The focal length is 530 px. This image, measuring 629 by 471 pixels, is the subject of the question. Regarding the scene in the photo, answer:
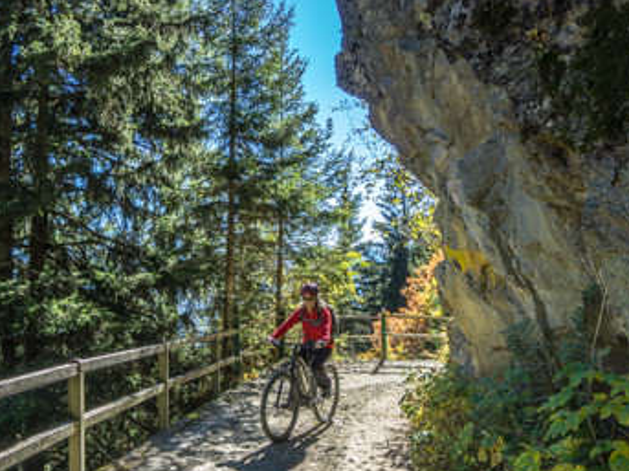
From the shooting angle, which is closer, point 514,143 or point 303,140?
point 514,143

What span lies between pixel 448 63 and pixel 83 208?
7682 millimetres

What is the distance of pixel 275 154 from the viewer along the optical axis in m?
13.8

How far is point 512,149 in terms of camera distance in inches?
155

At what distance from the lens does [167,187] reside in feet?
34.7

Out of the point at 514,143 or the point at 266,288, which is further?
the point at 266,288

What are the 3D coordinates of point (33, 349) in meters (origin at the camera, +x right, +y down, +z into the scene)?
(-4.71, 1.90, 8.12)

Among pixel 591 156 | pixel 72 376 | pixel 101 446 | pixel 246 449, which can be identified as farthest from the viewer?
pixel 101 446

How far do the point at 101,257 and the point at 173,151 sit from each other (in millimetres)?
2583

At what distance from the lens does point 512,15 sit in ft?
13.0

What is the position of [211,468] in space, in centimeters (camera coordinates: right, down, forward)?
(-113, 258, 557)

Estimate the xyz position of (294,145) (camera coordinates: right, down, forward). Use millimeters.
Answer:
(-598, -2267, 13839)

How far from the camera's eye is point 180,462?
5681 millimetres

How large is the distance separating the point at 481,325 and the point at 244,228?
886 centimetres

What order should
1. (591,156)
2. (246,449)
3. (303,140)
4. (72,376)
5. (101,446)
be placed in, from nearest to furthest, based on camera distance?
(591,156) → (72,376) → (246,449) → (101,446) → (303,140)

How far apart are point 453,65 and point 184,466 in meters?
4.73

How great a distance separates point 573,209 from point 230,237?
9894 mm

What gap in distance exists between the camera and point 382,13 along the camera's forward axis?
5.88 m

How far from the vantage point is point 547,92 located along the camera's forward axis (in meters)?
3.68

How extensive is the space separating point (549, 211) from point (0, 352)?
7897 mm

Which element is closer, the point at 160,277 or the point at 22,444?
the point at 22,444

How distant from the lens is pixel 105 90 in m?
8.65

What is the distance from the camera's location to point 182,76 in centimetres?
1090
